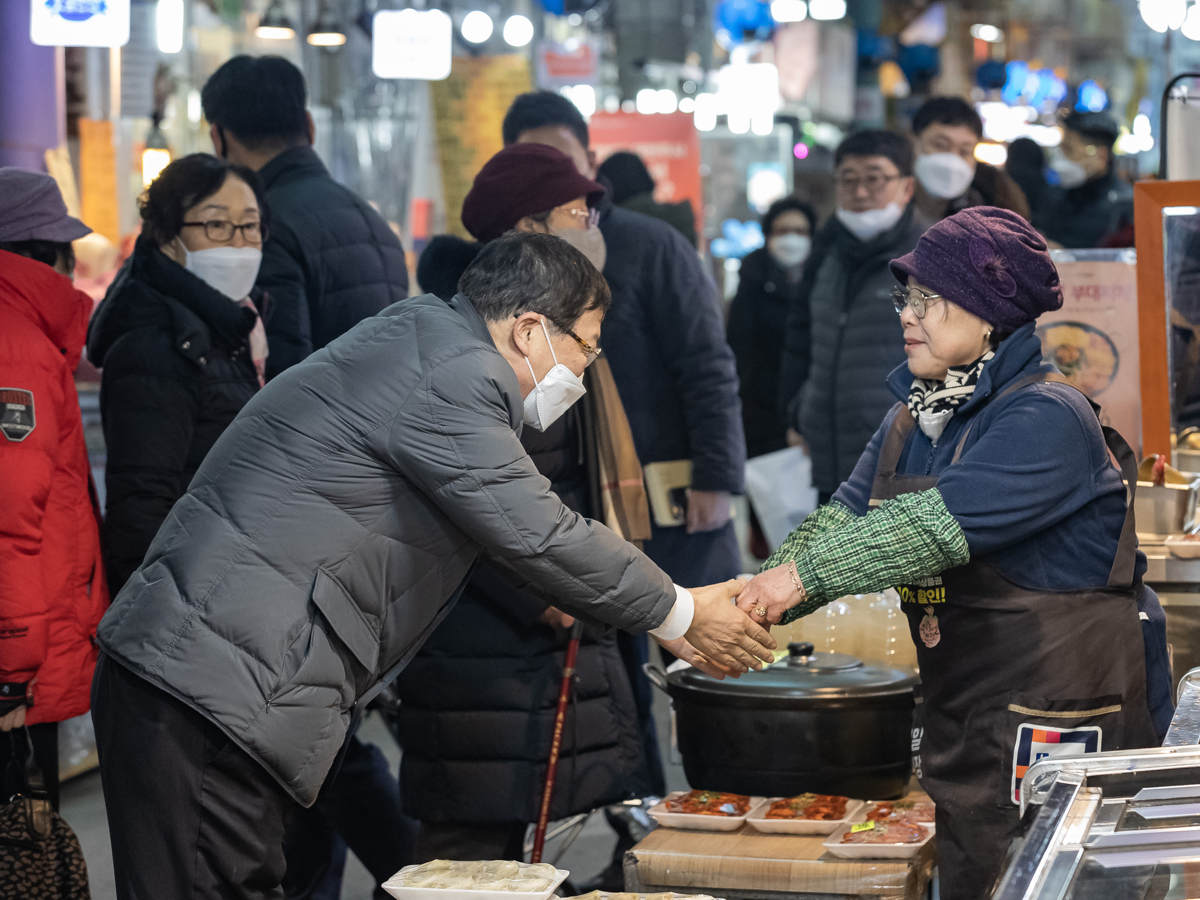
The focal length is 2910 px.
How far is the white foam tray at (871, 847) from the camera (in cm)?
597.7
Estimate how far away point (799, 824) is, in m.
6.277
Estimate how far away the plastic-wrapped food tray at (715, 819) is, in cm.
641.8
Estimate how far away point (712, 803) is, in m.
6.559
